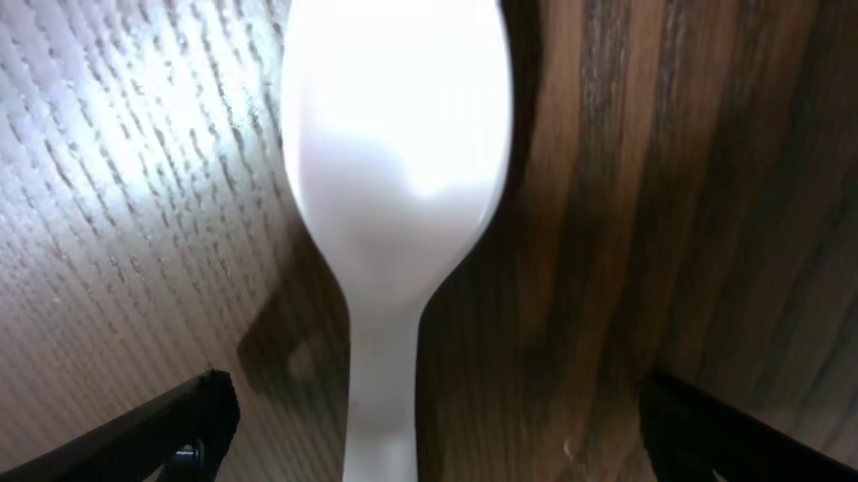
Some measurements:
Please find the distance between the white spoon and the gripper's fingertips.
6.3 cm
